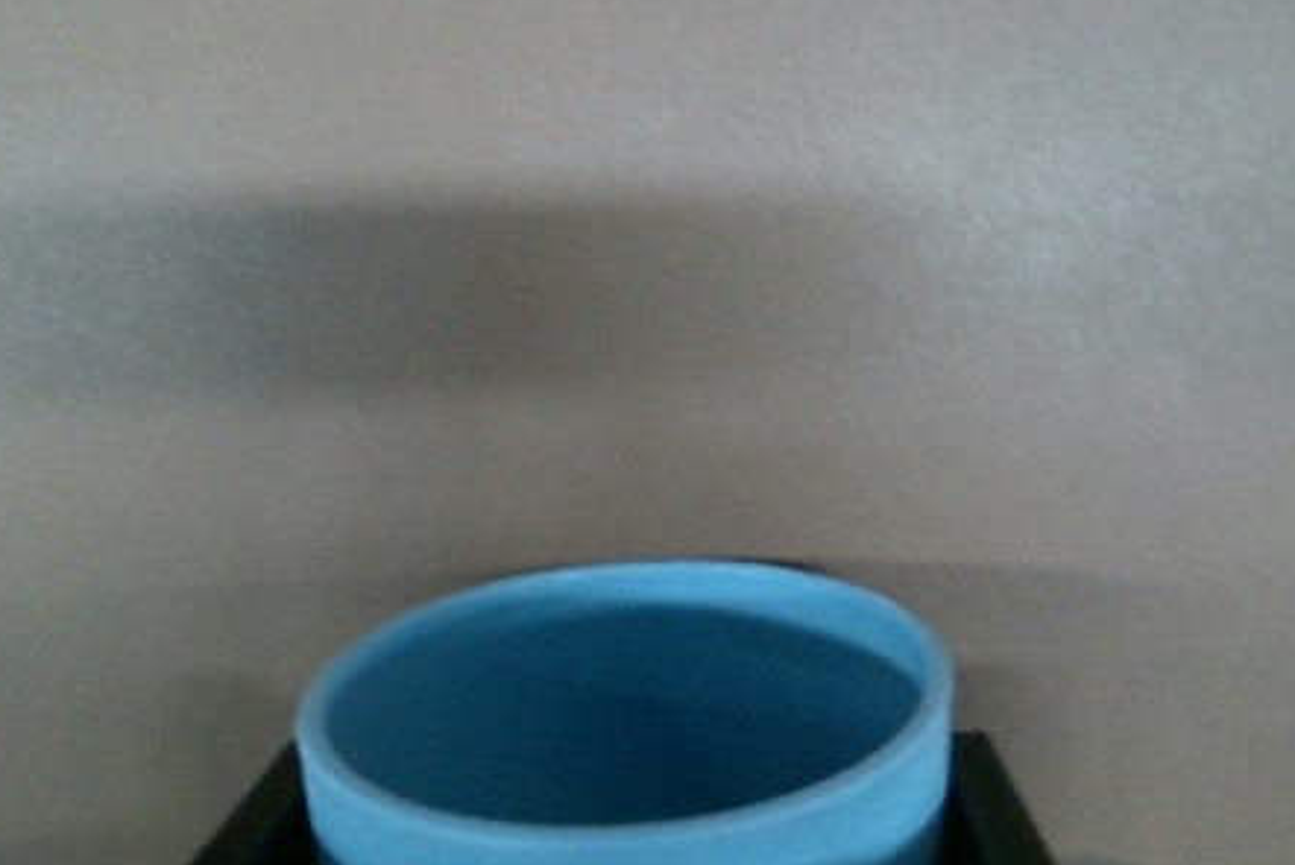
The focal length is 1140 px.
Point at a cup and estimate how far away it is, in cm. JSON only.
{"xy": [628, 799], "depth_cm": 16.8}
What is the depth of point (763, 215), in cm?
16.6
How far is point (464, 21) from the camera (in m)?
0.164
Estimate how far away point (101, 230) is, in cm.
16.8
